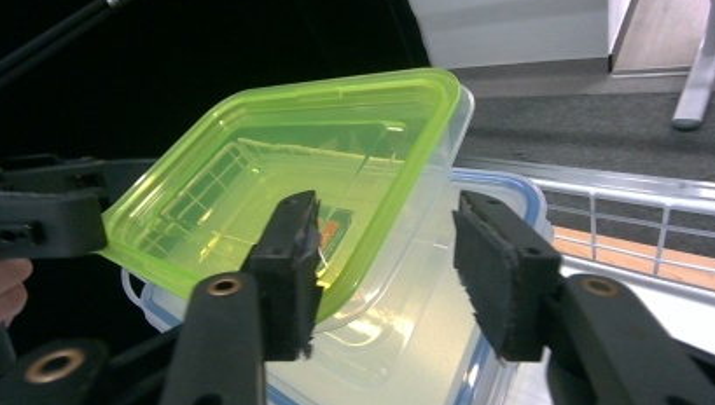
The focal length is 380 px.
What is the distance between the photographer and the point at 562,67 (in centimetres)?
160.3

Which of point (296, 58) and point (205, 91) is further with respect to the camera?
point (296, 58)

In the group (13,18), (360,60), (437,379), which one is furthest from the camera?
(360,60)

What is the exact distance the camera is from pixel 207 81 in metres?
1.133

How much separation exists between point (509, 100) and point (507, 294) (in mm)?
1771

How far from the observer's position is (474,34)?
1.683 m

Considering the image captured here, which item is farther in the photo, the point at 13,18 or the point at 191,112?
the point at 191,112

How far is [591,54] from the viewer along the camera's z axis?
1510 millimetres

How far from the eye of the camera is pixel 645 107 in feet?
4.325

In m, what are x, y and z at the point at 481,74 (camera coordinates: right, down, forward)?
(0.593, -0.615, 1.811)

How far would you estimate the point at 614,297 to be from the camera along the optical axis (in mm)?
66

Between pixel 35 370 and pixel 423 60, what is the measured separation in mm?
2001

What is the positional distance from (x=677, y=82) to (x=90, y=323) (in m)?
2.044

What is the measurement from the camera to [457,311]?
0.455 ft

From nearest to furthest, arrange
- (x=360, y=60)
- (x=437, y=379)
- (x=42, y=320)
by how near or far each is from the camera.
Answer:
(x=437, y=379), (x=42, y=320), (x=360, y=60)

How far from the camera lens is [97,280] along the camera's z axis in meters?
1.035

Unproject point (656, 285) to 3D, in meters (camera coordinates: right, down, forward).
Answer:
(0.137, 0.038, 0.174)

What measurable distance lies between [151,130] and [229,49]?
0.343 metres

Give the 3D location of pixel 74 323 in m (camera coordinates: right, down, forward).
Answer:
(-0.766, 0.329, 1.018)

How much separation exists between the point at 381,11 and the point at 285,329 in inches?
59.83

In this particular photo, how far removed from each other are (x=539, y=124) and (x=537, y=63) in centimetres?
33.8

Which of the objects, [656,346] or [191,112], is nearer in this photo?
[656,346]

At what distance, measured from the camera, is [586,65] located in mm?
1550
